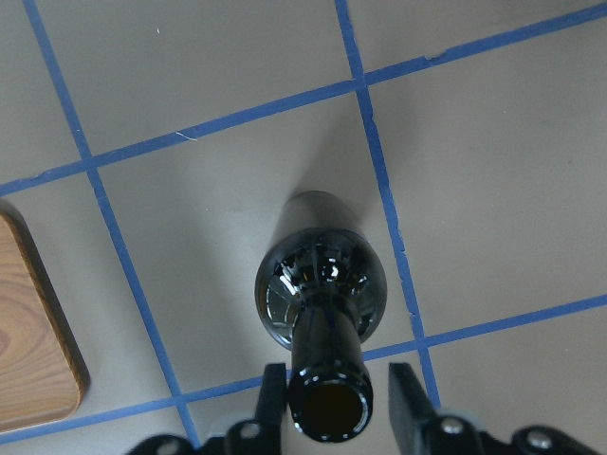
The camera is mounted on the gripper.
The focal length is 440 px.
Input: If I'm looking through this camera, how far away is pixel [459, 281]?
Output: 393 mm
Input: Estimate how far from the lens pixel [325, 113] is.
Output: 365 mm
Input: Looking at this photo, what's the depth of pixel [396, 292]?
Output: 399 mm
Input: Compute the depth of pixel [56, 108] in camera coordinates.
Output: 374 mm
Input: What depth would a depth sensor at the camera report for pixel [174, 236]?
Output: 396 mm
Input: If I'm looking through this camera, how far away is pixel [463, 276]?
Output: 392 mm
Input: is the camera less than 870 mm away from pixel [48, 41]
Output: Yes
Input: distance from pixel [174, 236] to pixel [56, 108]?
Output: 146 mm
